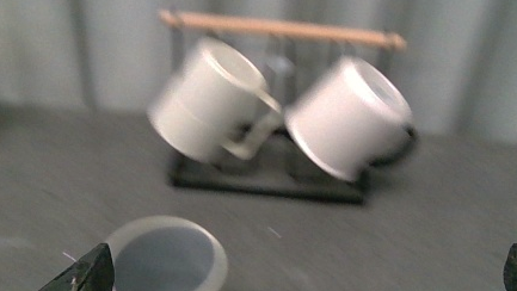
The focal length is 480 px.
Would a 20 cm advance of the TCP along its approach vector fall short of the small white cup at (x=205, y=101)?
Yes

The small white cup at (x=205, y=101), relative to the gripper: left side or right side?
left

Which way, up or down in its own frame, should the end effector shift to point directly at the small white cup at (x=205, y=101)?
Down

